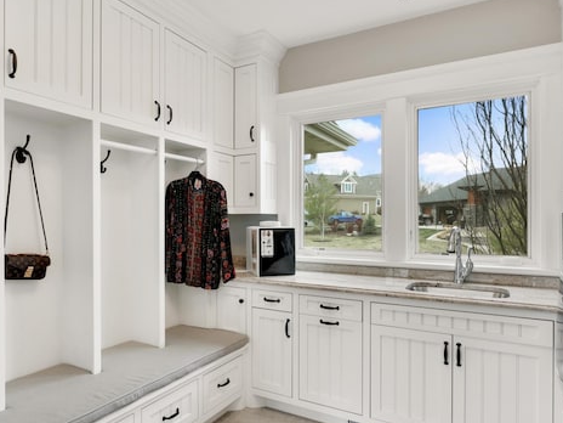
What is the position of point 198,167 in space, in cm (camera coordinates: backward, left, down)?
(-302, 64, -34)

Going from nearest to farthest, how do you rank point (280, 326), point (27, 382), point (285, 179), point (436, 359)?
point (27, 382) < point (436, 359) < point (280, 326) < point (285, 179)

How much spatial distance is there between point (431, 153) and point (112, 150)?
2298 mm

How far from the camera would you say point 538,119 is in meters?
2.73

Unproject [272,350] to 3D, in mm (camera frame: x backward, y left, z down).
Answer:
(-2756, 69, 977)

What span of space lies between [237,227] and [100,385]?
1893 mm

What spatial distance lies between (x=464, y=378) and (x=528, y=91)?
75.4 inches

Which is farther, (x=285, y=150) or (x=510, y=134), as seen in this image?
(x=285, y=150)

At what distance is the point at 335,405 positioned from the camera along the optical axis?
8.28ft

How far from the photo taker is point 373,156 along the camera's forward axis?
128 inches

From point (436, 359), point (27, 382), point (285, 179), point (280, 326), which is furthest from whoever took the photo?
point (285, 179)

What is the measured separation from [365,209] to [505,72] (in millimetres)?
1315

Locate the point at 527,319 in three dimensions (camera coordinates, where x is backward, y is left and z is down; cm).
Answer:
(-208, -125, 55)

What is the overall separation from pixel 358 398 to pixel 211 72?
2510 mm

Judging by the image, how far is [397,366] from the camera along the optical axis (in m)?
2.37

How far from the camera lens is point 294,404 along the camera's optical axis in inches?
105

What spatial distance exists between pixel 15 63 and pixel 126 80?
0.66 m

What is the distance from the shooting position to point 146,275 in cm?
256

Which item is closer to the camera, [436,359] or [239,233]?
[436,359]

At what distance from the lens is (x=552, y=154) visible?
8.69 ft

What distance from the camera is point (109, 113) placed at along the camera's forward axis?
2189mm

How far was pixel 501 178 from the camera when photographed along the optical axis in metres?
2.86

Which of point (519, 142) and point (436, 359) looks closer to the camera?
point (436, 359)
